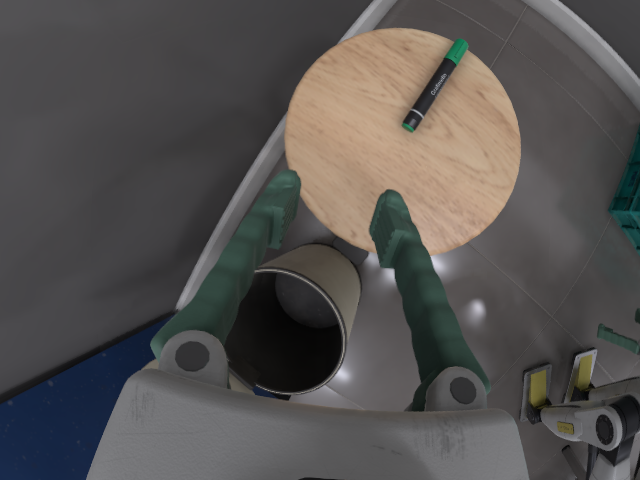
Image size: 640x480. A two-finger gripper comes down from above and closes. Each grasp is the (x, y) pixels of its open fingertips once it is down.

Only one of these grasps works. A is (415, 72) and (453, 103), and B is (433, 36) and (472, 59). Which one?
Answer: A

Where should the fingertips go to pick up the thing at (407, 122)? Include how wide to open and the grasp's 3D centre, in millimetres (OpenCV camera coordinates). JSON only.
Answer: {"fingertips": [[421, 76], [450, 94]], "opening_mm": 39, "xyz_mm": [134, -180, 288]}

